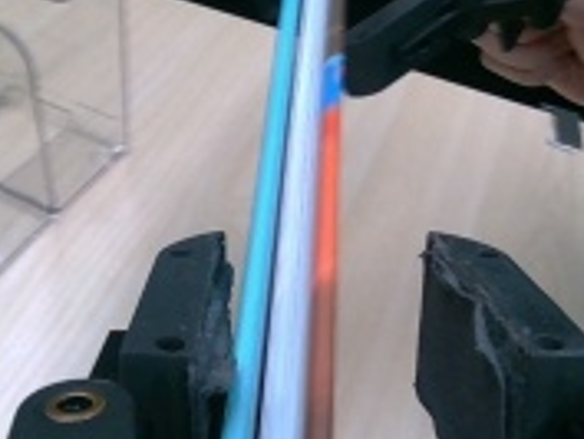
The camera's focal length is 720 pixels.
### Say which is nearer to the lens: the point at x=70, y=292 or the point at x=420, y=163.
The point at x=70, y=292

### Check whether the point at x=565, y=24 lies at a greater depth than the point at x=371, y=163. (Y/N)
N

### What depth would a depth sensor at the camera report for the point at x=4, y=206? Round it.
44 centimeters

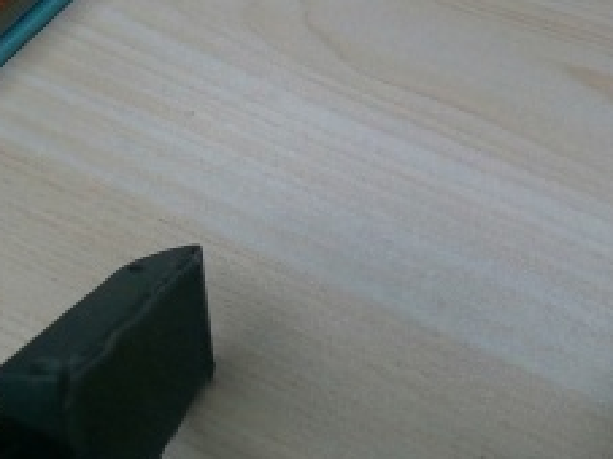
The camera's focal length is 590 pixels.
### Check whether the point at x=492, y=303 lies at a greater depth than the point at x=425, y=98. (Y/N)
N

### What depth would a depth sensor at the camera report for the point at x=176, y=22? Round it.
15 centimeters

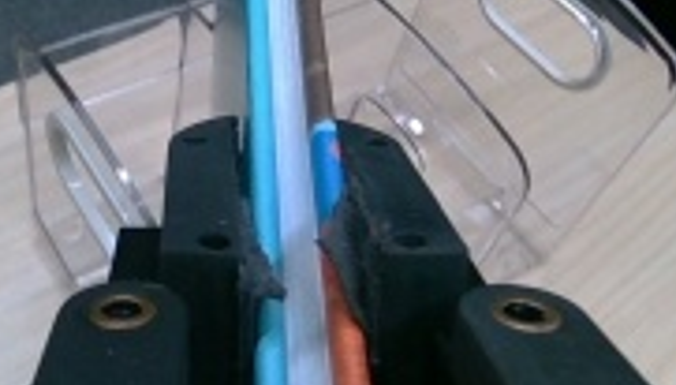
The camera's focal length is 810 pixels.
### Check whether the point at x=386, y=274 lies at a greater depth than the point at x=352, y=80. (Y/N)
N

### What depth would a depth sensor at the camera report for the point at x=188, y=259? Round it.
8 centimeters

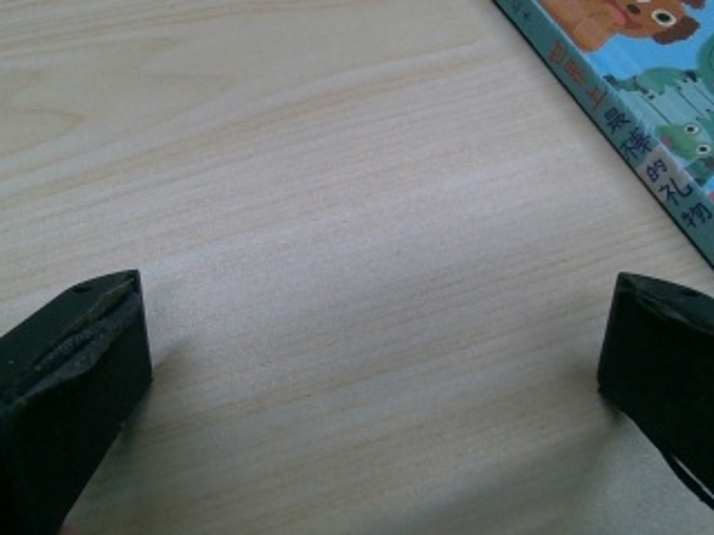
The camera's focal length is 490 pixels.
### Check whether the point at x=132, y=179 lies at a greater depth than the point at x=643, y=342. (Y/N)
Y

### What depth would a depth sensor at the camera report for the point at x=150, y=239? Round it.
11 centimeters

